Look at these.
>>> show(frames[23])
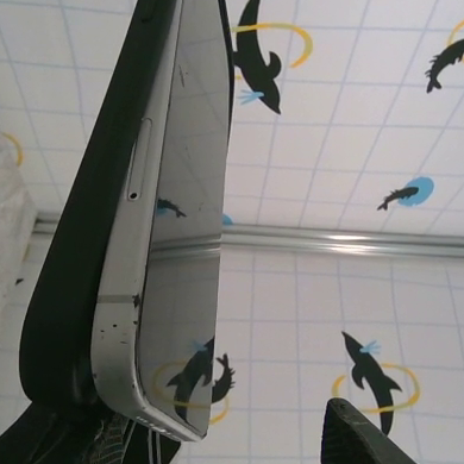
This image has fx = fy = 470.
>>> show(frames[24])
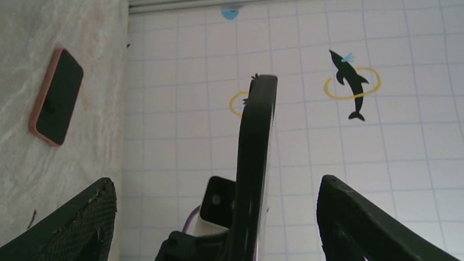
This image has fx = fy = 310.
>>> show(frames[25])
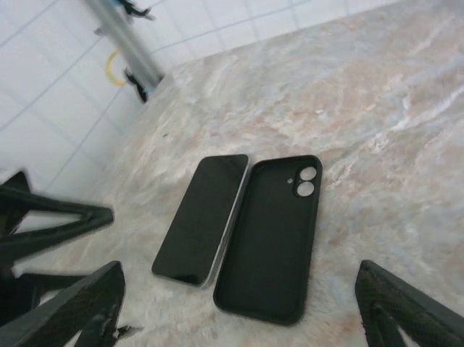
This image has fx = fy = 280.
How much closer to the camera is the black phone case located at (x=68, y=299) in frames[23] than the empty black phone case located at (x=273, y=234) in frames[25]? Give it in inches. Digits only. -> 6.6
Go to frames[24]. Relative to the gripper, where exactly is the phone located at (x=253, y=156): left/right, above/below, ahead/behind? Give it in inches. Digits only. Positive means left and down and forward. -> -0.4, -0.4, +0.3
